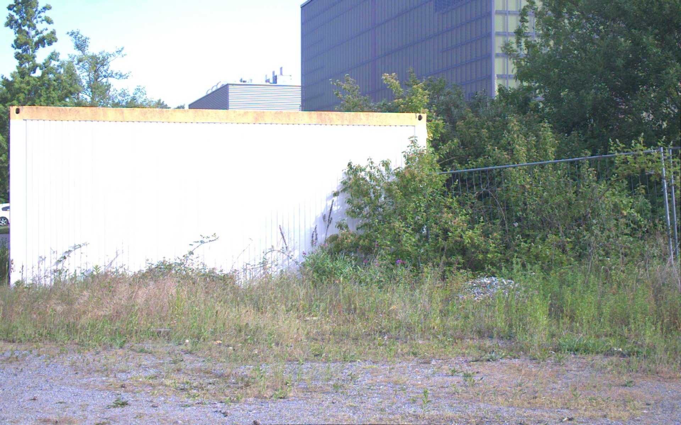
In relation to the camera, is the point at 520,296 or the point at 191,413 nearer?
the point at 191,413

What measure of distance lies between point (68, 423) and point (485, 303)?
753 centimetres

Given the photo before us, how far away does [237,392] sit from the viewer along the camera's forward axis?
30.9 feet

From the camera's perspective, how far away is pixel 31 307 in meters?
14.2

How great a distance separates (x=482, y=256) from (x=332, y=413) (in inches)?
363

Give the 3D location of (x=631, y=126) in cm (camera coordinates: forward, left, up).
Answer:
(2032, -491, 135)

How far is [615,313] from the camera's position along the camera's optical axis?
12.9 m

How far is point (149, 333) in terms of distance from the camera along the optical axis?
510 inches

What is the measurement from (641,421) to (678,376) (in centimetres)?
211

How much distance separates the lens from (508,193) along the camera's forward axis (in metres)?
18.2

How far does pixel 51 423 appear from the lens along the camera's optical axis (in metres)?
8.14

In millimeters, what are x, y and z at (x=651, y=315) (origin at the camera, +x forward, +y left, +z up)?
(12882, -3324, -1136)

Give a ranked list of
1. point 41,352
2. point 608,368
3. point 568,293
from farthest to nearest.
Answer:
1. point 568,293
2. point 41,352
3. point 608,368

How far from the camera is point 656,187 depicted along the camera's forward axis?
788 inches

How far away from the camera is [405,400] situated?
29.2 ft

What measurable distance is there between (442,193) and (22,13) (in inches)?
2271

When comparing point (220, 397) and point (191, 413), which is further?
point (220, 397)

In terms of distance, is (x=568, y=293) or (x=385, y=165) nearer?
(x=568, y=293)

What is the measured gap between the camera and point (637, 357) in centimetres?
1113

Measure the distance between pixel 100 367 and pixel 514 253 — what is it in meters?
8.31

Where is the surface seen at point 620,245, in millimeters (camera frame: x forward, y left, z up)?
(16733, -3893, -515)

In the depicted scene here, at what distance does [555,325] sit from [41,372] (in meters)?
5.24

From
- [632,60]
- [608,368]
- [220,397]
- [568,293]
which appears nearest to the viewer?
[220,397]
